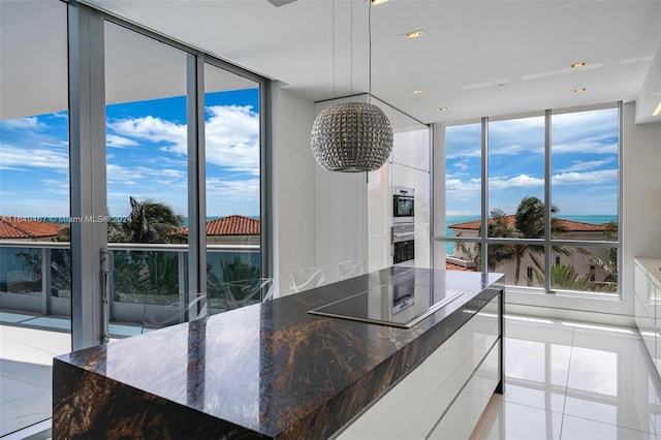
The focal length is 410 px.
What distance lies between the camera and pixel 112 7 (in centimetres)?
260

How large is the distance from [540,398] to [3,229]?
3756 millimetres

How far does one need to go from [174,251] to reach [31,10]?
5.91 feet

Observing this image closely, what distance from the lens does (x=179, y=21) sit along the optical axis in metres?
2.75

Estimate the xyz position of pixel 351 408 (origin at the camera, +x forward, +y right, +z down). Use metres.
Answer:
(1.06, 0.06, 0.49)

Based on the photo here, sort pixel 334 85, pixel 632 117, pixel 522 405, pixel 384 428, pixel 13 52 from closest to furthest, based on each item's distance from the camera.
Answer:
pixel 384 428, pixel 13 52, pixel 522 405, pixel 334 85, pixel 632 117

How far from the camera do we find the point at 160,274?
125 inches

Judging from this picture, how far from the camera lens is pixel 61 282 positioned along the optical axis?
2.59 meters

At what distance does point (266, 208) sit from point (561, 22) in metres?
2.95

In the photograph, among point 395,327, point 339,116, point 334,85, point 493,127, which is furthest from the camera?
point 493,127

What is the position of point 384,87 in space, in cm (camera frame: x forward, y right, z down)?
(417, 55, -136)

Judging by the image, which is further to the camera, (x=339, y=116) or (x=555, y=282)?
(x=555, y=282)

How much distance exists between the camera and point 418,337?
1476 mm

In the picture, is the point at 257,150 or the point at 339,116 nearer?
the point at 339,116

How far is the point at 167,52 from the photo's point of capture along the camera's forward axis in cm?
326

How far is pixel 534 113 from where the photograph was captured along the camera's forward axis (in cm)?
555

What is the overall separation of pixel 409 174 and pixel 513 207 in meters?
1.72

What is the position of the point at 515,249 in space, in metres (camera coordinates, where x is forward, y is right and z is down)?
(5.76, 2.62, 0.42)

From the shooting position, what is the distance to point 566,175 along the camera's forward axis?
5.45 metres

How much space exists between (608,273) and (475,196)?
1922 millimetres

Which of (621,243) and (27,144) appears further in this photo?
(621,243)

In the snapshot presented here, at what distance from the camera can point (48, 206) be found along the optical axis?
2525 mm

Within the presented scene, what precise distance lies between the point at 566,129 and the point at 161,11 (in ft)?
16.7
